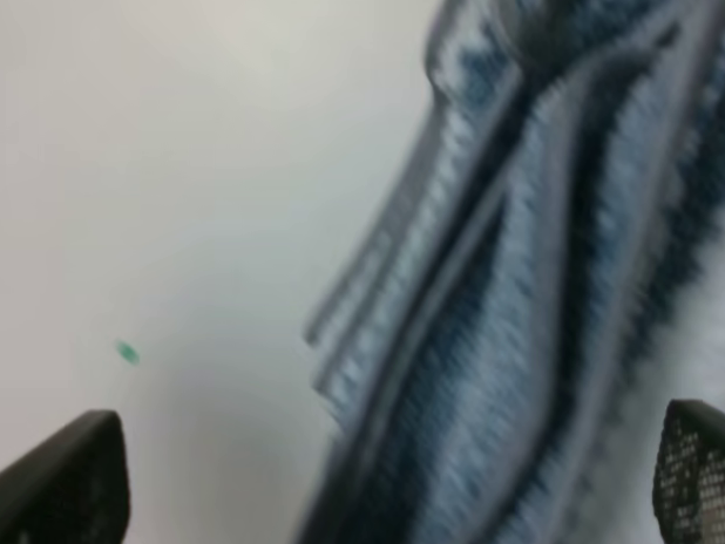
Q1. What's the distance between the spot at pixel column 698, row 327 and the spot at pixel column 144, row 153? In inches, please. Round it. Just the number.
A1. 7

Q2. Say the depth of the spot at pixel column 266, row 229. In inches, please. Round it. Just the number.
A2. 9

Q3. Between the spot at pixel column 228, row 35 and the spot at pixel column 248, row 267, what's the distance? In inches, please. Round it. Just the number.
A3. 3

